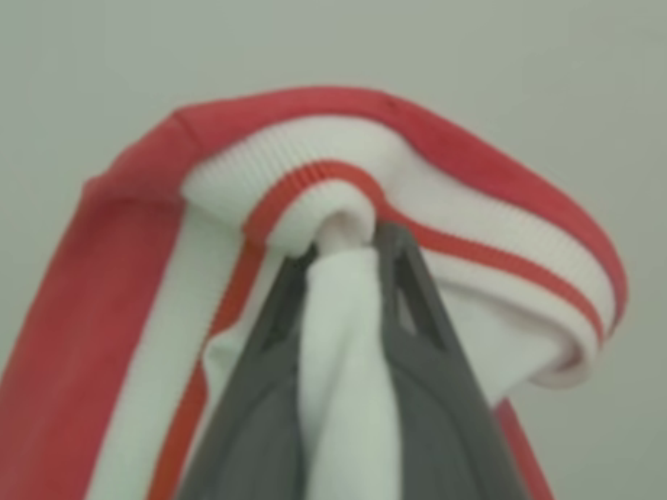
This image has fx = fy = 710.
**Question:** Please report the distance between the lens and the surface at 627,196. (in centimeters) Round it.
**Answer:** 62 centimeters.

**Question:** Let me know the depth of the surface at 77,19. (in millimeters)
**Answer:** 438 millimeters.

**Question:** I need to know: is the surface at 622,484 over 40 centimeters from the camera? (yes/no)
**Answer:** Yes.

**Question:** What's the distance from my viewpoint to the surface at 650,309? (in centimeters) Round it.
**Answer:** 66 centimeters.

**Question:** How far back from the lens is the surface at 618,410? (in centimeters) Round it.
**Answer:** 68 centimeters.

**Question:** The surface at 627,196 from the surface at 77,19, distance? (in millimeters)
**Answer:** 470 millimeters.

